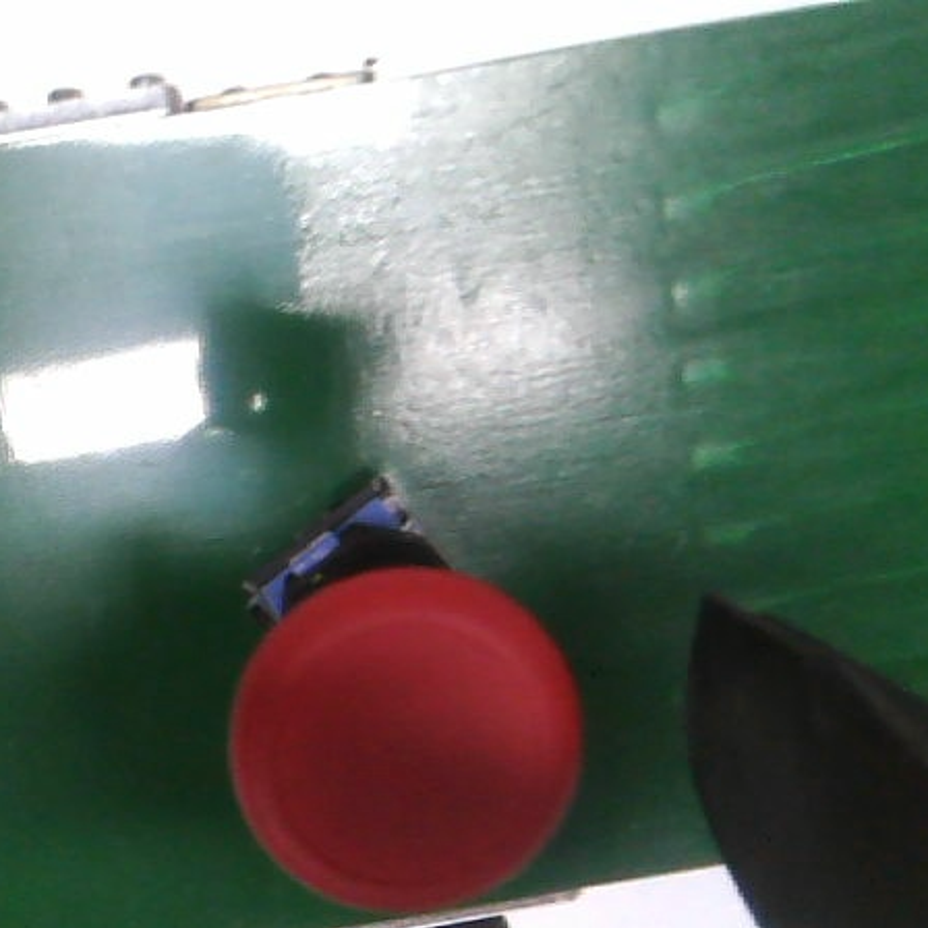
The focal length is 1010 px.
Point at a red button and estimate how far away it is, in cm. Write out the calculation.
Position in the image: (409, 715)
Opposite edges: (233, 739), (581, 739)
Span in the image = 581 - 233 = 348 px
Actual span ≈ 3.9 cm
Distance = focal length · actual span / span in the image = 1010 · 3.9 / 348 = 11.3 cm
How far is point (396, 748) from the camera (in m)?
0.112
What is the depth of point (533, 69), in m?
0.174
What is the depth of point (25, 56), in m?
0.243
